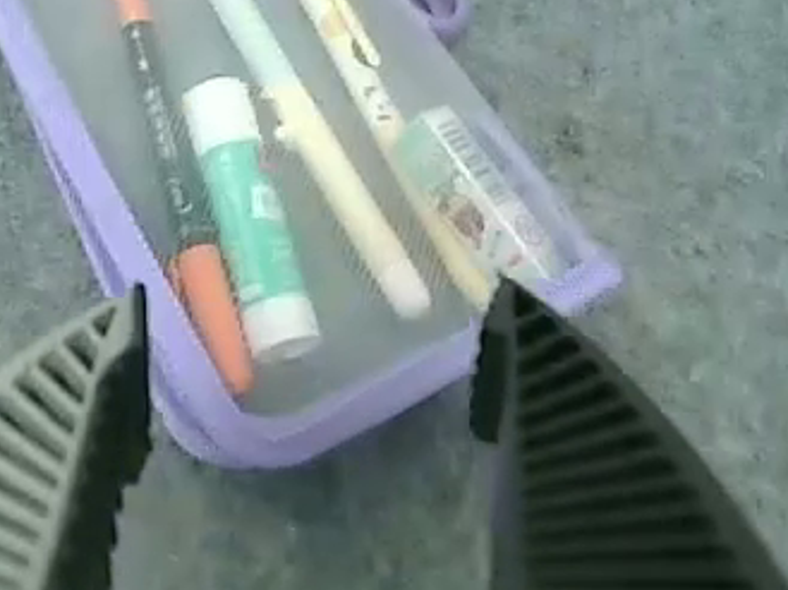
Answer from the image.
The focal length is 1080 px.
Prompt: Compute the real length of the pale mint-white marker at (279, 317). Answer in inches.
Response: roughly 3.5 inches

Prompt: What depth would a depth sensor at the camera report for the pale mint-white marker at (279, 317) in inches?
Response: roughly 11.8 inches

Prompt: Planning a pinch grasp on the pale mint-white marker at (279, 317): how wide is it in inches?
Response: roughly 0.8 inches

